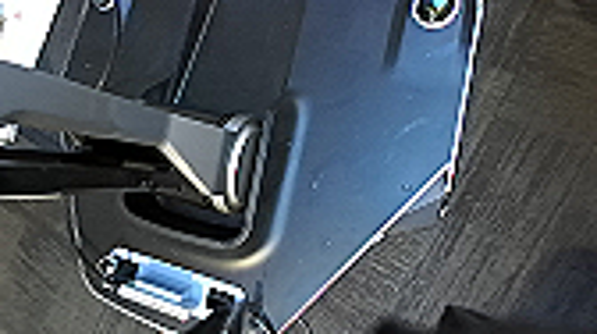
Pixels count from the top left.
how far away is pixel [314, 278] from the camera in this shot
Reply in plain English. It's 393 mm away.
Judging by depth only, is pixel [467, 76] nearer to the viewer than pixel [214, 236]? yes
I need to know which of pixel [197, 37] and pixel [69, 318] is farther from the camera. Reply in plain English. pixel [69, 318]
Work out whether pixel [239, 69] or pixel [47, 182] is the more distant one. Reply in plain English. pixel [239, 69]
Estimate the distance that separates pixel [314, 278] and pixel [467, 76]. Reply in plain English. 305 mm
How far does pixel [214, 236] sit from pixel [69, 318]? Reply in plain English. It's about 784 mm.
